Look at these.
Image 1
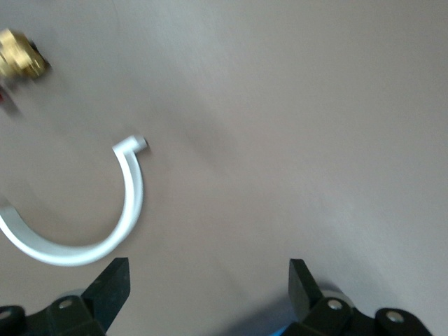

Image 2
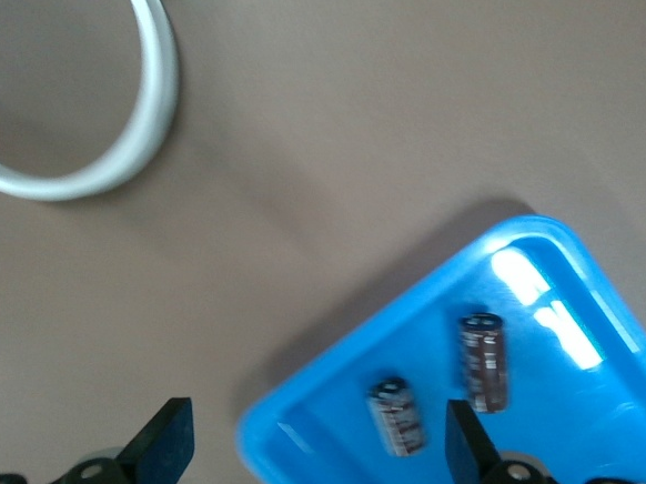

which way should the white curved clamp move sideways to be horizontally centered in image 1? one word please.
right

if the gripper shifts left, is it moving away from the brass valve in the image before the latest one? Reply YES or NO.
NO

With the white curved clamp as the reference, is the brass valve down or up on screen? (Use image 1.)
up

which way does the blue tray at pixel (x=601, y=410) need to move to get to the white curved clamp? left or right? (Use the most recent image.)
left

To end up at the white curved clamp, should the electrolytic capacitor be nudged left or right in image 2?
left

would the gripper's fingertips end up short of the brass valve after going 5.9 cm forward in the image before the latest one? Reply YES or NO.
YES

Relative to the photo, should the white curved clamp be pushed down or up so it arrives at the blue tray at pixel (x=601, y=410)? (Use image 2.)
down

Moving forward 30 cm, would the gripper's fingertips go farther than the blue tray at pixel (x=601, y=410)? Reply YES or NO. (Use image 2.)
YES

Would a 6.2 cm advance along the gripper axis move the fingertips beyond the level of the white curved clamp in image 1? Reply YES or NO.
NO

